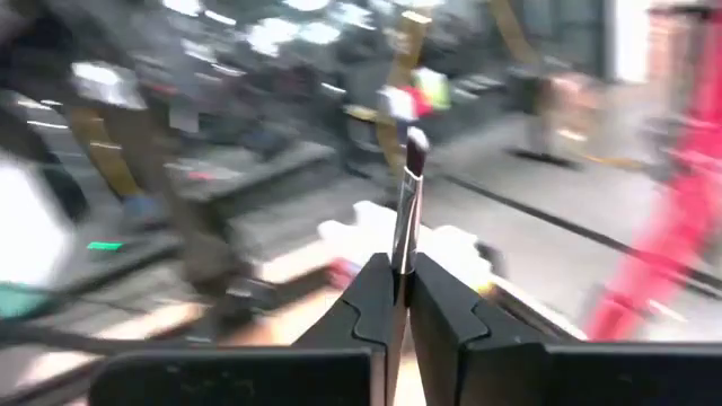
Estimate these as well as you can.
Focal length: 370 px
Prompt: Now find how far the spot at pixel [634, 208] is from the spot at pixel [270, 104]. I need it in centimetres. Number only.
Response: 298.8

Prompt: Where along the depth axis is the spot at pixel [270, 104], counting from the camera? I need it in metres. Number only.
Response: 3.472

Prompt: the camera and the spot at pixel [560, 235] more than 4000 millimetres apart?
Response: no

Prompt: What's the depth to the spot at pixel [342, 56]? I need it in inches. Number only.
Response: 139.3

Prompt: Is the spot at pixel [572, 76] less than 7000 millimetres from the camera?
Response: yes

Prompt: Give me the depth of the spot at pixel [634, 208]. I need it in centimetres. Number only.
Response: 210.4

